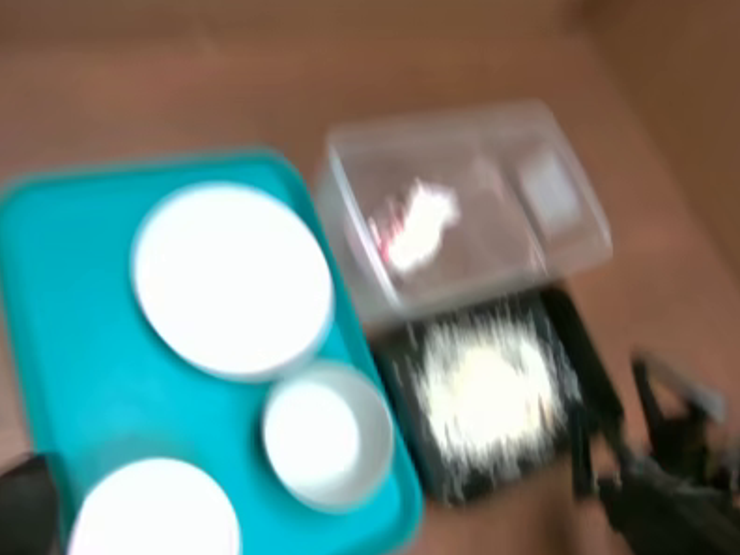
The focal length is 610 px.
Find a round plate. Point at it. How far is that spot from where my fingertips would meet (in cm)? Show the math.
Where the fingertips would meet: pixel (340, 485), depth ≈ 9.5 cm
Round plate: pixel (228, 262), depth ≈ 58.6 cm
Ahead = object depth - fingertip depth = 58.6 - 9.5 = 49.1 cm
Right of the fingertips ≈ -11.2 cm
Down from the fingertips ≈ -4.1 cm
Distance = sqrt(ahead^2 + right^2 + down^2) = sqrt(49.1^2 + (-11.2)^2 + (-4.1)^2) = 50.5 cm
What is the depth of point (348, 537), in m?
0.535
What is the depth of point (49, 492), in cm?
8.9
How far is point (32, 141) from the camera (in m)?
0.565
